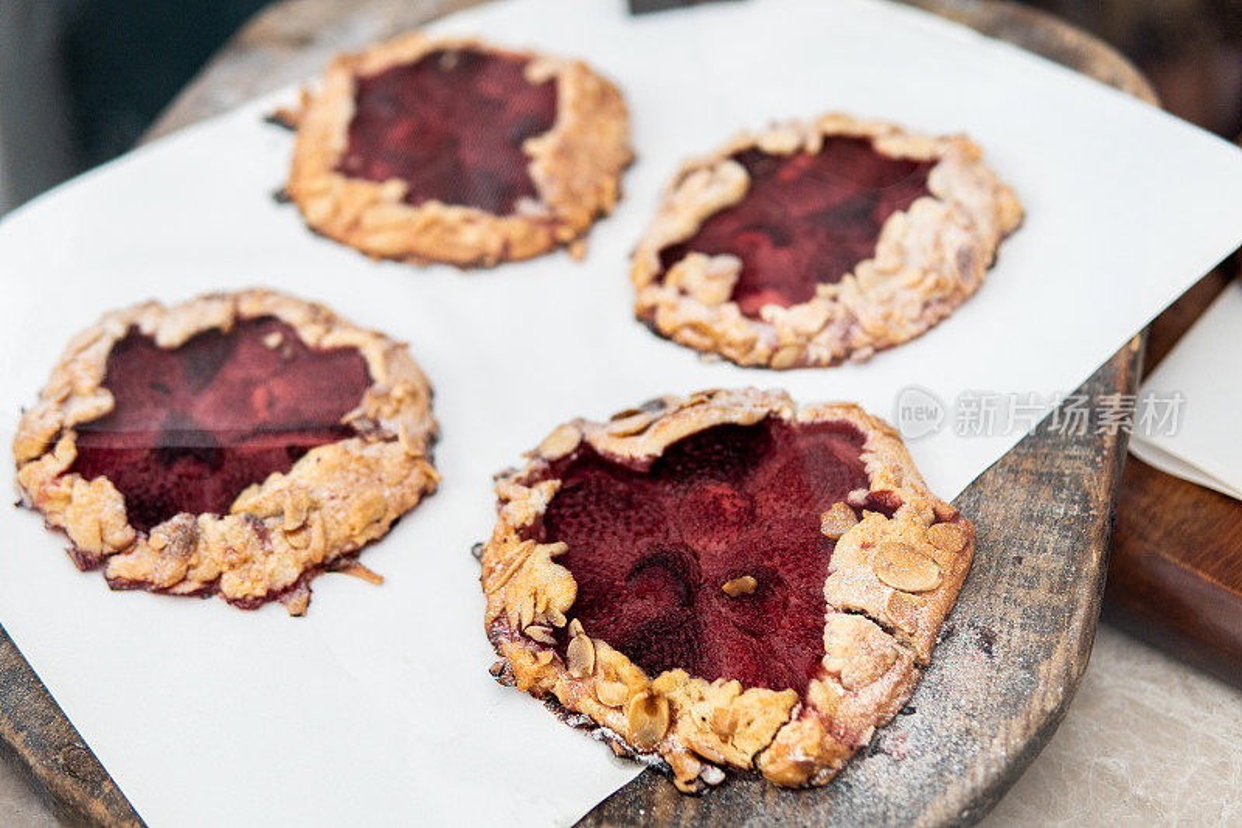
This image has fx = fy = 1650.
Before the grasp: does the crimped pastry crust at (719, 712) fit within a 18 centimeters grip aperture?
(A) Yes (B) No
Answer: A
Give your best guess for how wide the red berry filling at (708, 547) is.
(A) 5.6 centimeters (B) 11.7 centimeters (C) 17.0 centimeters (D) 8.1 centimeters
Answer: D
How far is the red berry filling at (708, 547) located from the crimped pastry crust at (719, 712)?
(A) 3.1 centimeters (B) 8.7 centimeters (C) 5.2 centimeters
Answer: C
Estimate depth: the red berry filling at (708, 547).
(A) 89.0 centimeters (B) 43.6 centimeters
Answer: B
